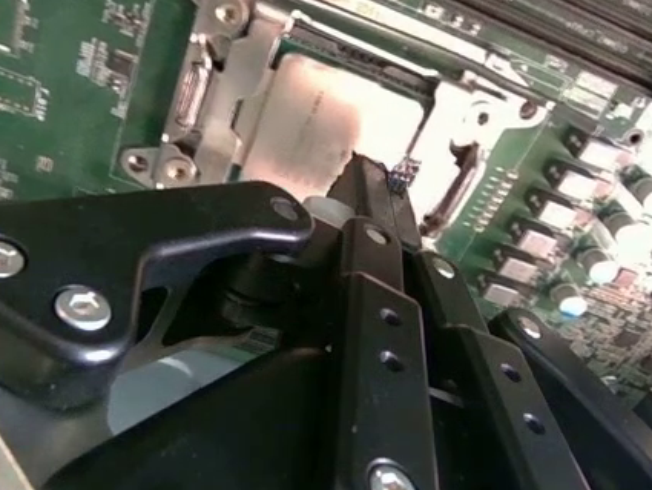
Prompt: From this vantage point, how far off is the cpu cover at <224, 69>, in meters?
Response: approximately 0.151 m

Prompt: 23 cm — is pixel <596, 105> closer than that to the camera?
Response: yes

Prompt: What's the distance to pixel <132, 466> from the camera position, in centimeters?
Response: approximately 6.2 cm

